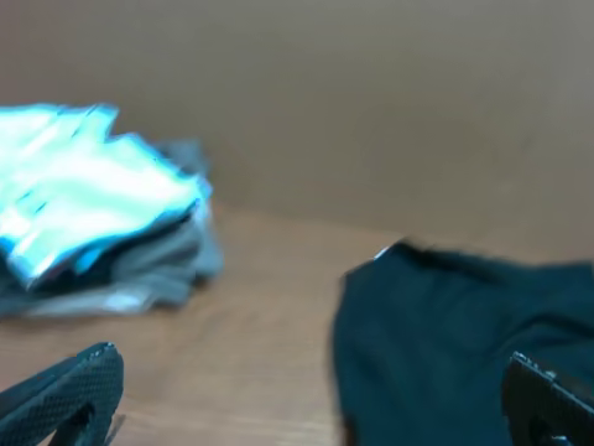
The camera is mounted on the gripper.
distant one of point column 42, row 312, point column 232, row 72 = Point column 232, row 72.
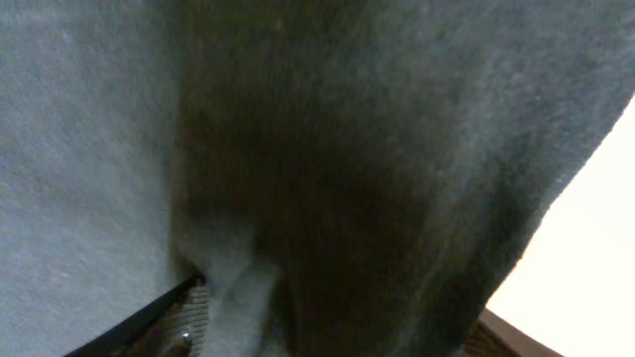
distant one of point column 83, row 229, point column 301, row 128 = Point column 83, row 229.
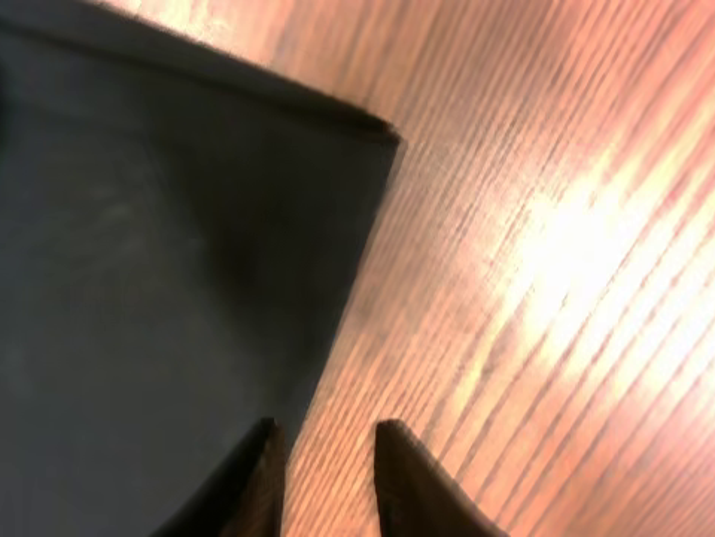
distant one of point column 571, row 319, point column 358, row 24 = Point column 571, row 319.
